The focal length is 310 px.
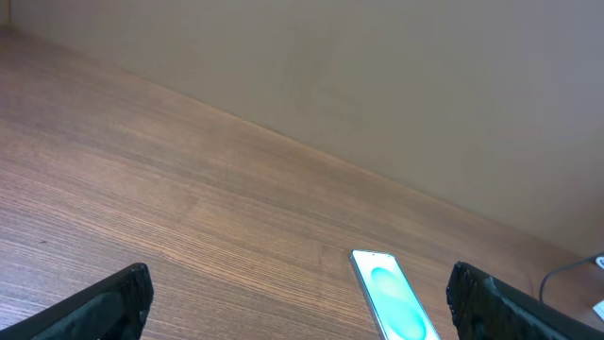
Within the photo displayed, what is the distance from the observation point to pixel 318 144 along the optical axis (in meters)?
0.634

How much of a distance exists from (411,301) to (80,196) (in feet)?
1.240

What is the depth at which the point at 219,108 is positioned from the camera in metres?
0.609

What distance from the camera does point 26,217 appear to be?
0.265 meters

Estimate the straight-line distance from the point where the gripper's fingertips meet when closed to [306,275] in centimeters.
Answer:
25.7

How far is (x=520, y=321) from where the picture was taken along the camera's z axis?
65mm

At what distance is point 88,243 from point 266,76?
0.408m

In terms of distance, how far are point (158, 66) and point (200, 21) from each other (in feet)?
0.403

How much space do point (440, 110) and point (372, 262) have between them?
0.348 meters

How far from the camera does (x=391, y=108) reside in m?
0.587

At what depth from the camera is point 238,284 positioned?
0.294 m

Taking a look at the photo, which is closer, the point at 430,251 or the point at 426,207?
the point at 430,251

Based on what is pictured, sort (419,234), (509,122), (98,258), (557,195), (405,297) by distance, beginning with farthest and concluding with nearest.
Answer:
1. (557,195)
2. (509,122)
3. (419,234)
4. (405,297)
5. (98,258)

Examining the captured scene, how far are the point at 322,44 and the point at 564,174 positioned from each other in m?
0.567

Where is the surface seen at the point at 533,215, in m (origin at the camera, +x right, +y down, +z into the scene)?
(0.521, 0.101, 0.683)

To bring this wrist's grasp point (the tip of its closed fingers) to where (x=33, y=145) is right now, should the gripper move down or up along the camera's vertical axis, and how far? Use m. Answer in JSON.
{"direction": "up", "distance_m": 0.061}

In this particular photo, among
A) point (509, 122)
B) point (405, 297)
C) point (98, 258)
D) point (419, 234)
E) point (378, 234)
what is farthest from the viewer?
point (509, 122)

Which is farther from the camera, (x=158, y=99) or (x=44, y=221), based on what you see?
(x=158, y=99)

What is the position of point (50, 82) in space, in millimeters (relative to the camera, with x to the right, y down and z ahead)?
(-377, -132, 453)

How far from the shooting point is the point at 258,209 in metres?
0.402

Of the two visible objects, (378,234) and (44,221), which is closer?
(44,221)

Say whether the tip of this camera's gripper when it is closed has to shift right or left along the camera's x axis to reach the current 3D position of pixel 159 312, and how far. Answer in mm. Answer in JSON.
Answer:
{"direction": "left", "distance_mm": 114}

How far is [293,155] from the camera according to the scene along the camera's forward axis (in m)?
0.572

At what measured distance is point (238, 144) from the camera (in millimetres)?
521

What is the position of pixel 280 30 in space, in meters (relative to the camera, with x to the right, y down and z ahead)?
(-0.038, -0.245, 0.533)

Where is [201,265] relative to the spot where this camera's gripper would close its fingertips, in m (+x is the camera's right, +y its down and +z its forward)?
(-0.097, 0.058, 0.200)

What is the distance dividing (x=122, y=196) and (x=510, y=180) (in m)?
0.711
